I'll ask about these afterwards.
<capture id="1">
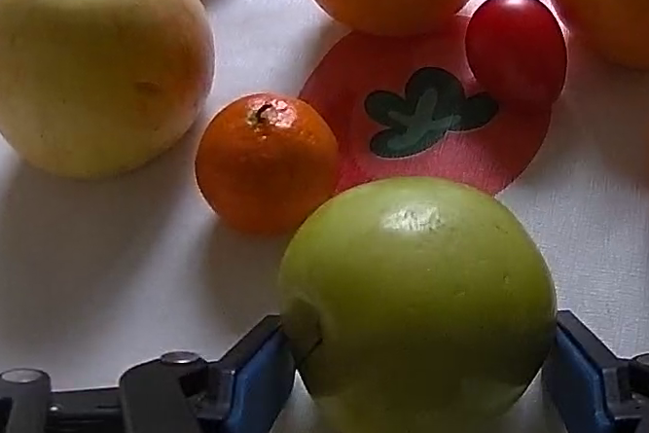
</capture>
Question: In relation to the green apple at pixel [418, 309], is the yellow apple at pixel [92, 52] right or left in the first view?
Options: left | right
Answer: left

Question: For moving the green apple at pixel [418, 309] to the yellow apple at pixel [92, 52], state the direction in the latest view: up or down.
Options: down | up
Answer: up

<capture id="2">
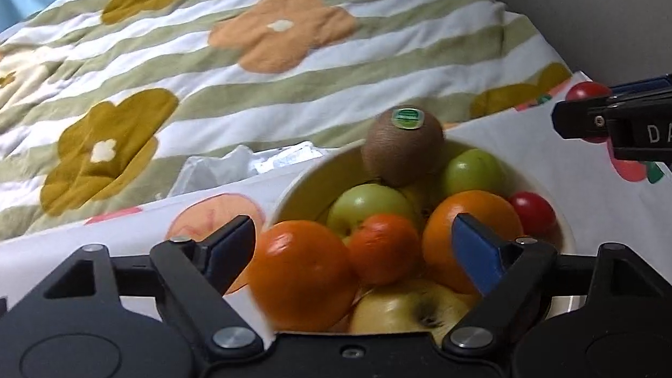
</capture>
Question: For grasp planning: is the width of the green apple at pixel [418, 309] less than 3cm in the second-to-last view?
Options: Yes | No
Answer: No

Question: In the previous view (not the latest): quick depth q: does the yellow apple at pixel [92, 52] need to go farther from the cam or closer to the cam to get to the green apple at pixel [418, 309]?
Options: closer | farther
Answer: closer

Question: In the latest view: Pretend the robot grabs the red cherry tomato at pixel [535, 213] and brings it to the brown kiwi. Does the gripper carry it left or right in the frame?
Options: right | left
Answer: left

